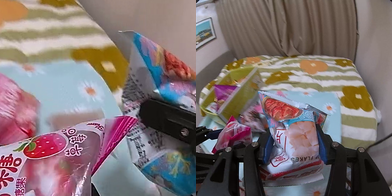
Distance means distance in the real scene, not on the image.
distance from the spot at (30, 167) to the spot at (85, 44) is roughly 77.6 cm
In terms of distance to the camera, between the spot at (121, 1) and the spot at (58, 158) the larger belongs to the spot at (121, 1).
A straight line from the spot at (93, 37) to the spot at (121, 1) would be 29.6 cm long.
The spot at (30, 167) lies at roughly 9.4 cm from the camera.
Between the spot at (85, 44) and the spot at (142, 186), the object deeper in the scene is the spot at (85, 44).
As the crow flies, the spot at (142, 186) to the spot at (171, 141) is 18.0 cm.
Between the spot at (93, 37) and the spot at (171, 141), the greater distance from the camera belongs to the spot at (93, 37).
